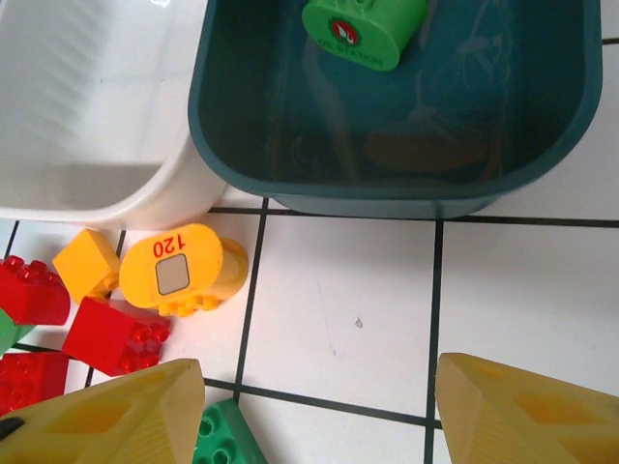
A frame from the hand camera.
If the yellow rounded lego seen at (184,270) were knocked straight sideways toward the closer of the photo's left and right edges, which edge would it head for, right or left?
Answer:
Left
Would it be wrong to say the yellow rounded lego seen at (184,270) is in the right half of the picture?
Answer:
Yes
